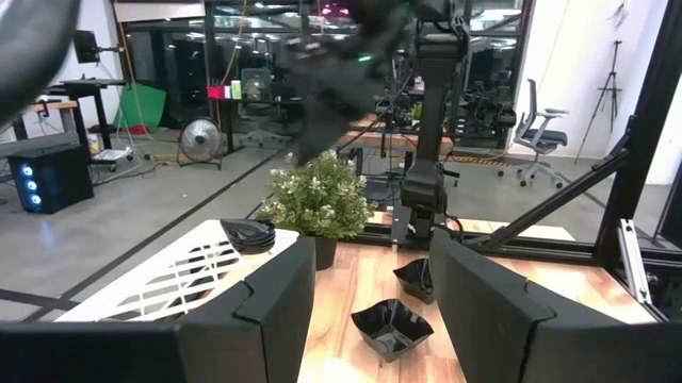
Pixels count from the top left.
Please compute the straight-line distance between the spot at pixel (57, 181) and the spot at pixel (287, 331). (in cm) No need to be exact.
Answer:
354 cm.
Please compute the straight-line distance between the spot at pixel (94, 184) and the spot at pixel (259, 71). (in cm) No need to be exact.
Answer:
205 cm.
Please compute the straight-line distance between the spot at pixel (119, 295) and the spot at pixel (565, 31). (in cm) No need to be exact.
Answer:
425 cm.
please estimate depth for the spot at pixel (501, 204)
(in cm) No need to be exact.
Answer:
303 cm.
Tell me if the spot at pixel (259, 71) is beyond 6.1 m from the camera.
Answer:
No.
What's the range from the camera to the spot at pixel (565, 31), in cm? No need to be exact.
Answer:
338 cm.
